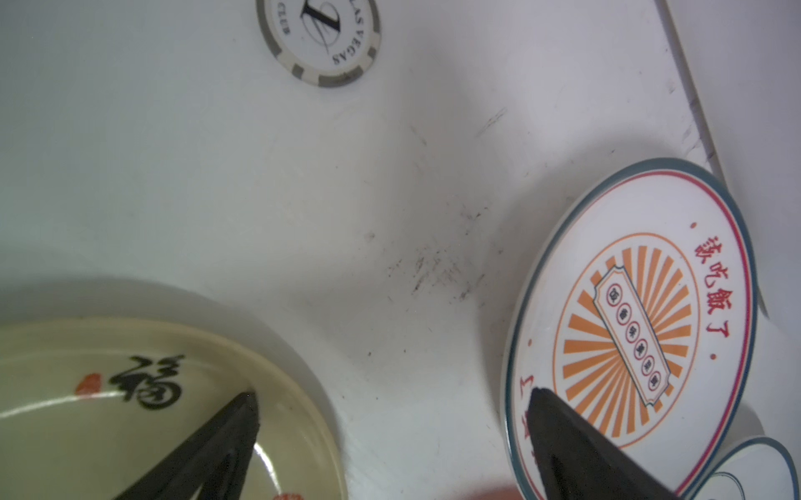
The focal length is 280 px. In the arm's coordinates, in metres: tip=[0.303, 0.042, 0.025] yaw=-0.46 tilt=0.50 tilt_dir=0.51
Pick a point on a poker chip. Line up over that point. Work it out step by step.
Poker chip: at (318, 38)
Spot straight below the gripper: (377, 378)
Offset right in the image ~ -0.021 m
Offset up in the image ~ 0.118 m
Image right, in the arm's axes = (cos(yaw), sin(yaw)) = (cos(-0.46), sin(-0.46)) = (0.896, -0.444)
Image up, in the arm's axes = (-sin(yaw), cos(yaw)) = (0.444, 0.896)
Move = offset right * image right + offset up * image up = -0.021 * (0.896, -0.444) + 0.118 * (0.444, 0.896) = (0.034, 0.115) m
Target = tip + move = (0.303, 0.042) + (0.034, 0.115) = (0.337, 0.157) m
Distance to move = sqrt(0.034**2 + 0.115**2) = 0.120 m
Lined up before the move (within 0.02 m)? 0.120 >= 0.02, so no
